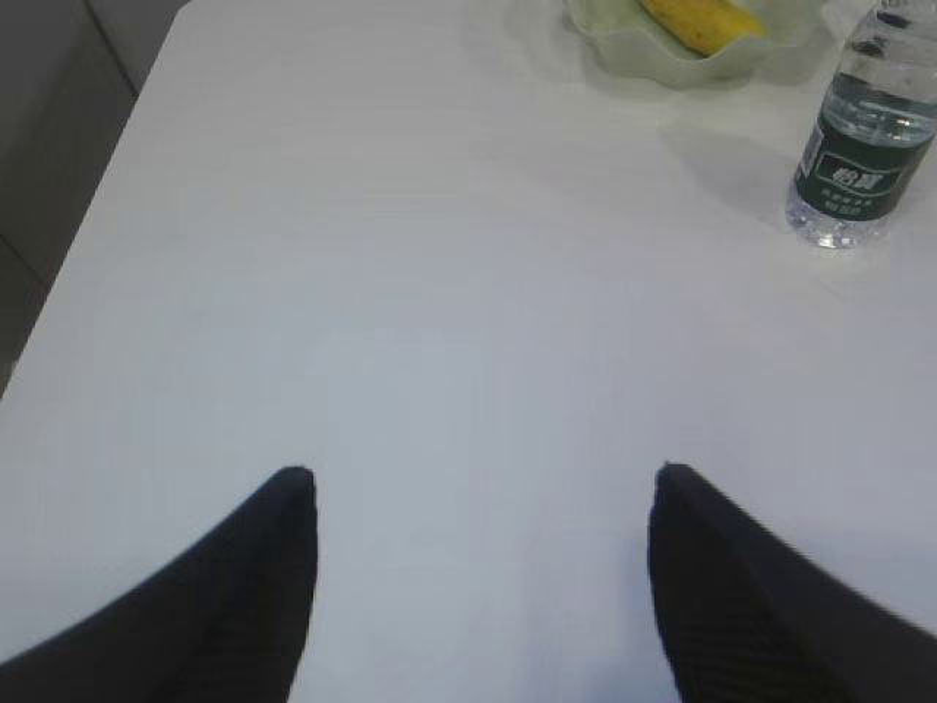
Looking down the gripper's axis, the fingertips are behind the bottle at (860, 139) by 11.2 in.
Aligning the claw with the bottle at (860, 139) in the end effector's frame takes 7.8 in right and 1.1 in up.
